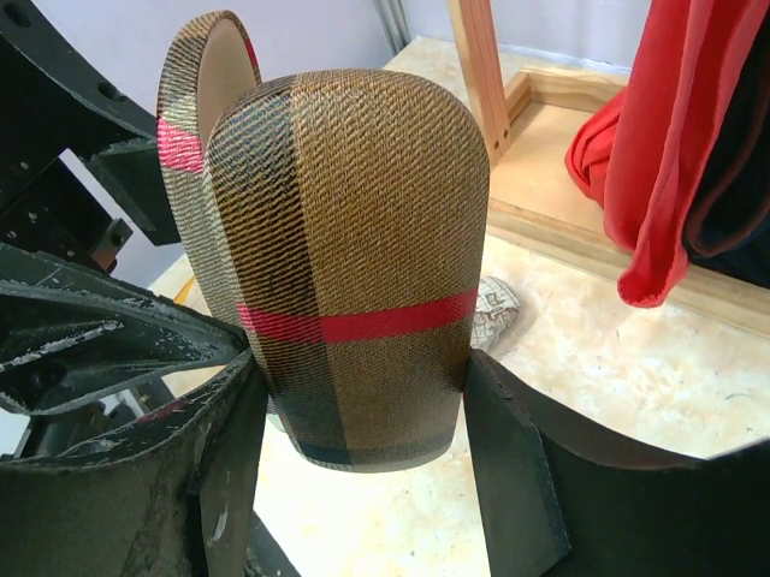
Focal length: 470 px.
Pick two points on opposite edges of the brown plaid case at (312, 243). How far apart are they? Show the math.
Physical size ≈ 7.6 cm
Opposite edges: (181, 229), (480, 262)
Apparent size = √((480 - 181)² + (262 - 229)²) = 301 px
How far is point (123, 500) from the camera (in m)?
0.055
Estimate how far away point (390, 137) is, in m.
0.087
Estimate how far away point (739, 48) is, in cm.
19.2
